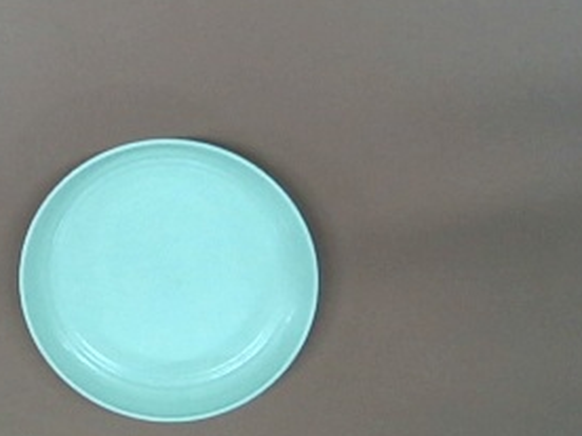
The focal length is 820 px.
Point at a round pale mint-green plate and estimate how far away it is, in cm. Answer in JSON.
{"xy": [169, 262], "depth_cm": 56.0}
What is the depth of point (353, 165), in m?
0.543
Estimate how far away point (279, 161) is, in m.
0.544
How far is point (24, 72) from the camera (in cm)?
53.8
